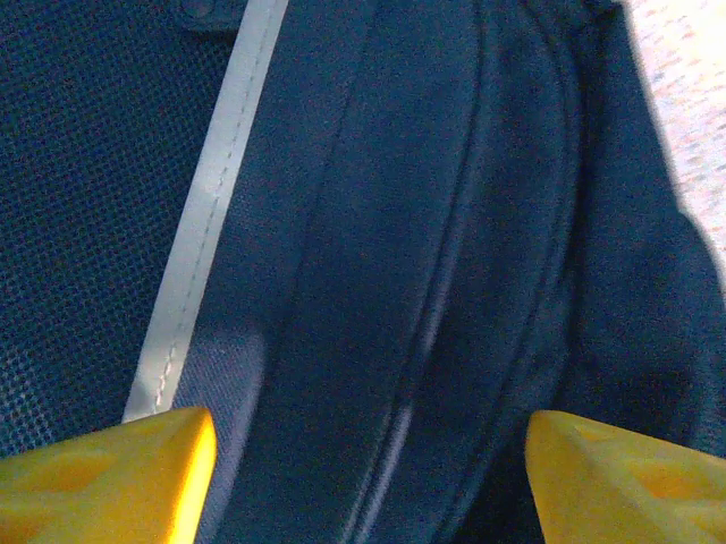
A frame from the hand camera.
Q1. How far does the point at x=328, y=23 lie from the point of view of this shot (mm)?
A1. 104

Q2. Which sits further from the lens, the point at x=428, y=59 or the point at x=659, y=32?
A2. point at x=659, y=32

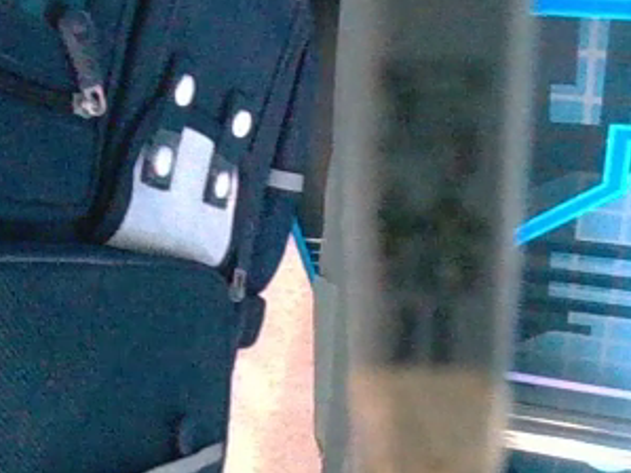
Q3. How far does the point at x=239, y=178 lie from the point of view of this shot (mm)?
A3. 449

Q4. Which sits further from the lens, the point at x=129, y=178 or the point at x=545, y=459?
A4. point at x=545, y=459

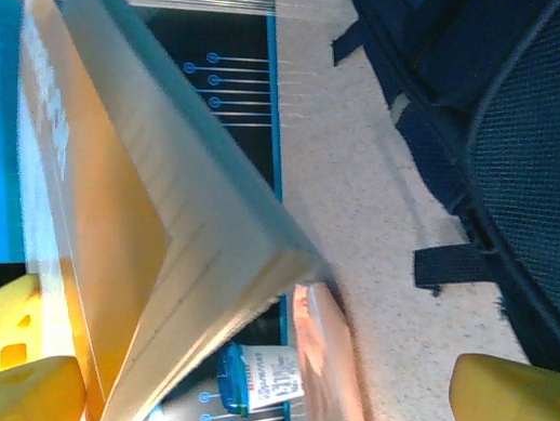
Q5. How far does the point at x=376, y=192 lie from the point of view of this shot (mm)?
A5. 392

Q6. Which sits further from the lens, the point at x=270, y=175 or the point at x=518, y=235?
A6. point at x=270, y=175

